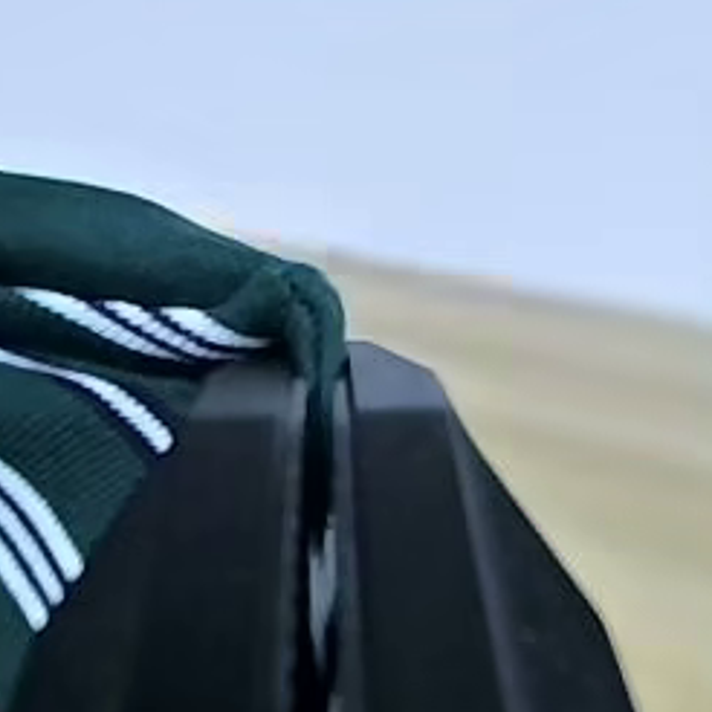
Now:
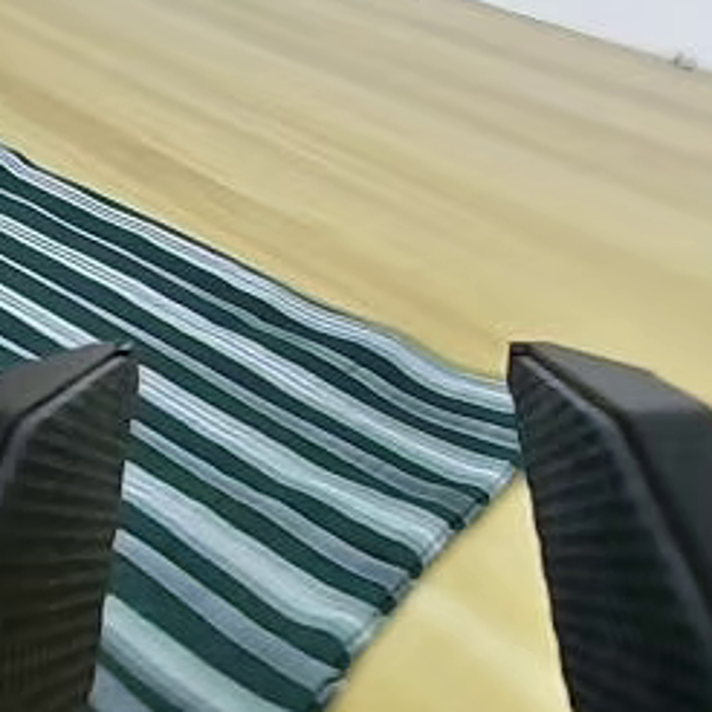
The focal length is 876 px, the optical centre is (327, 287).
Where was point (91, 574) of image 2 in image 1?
on the gripper
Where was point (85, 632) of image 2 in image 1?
on the gripper
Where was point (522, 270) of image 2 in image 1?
hidden
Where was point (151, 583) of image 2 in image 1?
out of view
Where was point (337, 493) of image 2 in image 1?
out of view
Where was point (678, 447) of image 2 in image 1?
on the gripper
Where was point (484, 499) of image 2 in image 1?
out of view
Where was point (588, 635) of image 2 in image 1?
on the gripper
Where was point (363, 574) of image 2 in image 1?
out of view
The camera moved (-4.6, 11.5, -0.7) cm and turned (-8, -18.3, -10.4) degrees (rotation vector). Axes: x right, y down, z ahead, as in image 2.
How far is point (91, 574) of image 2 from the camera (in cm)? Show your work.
Match in image 1: it moves with the camera, so can't triangulate
Depth: about 8.7 cm
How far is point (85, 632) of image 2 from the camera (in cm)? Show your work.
Match in image 1: it moves with the camera, so can't triangulate
Depth: about 8.6 cm
